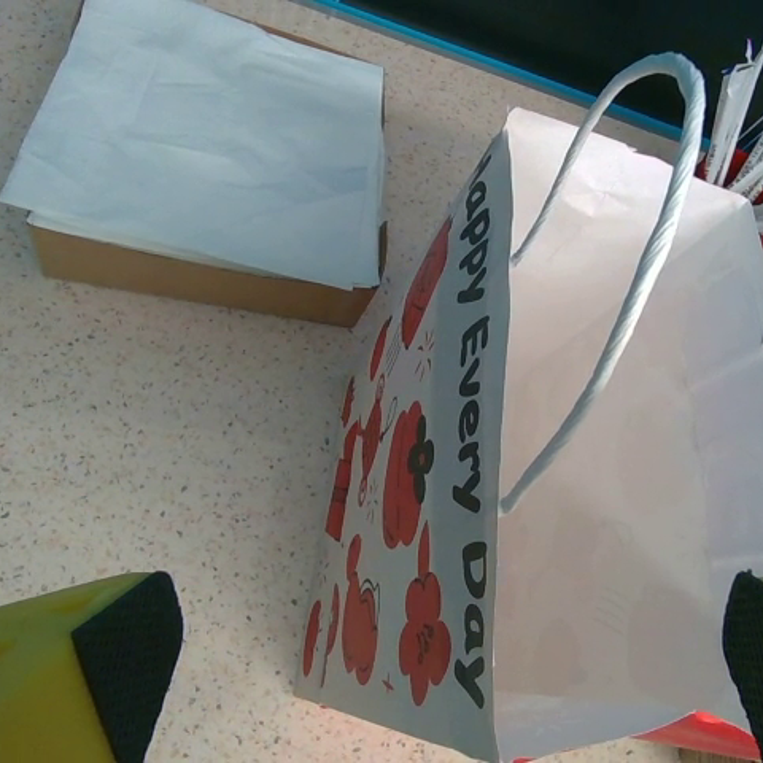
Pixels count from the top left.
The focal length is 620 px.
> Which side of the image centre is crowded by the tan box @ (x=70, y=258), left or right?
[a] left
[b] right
a
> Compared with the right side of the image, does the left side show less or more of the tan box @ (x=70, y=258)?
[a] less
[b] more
b
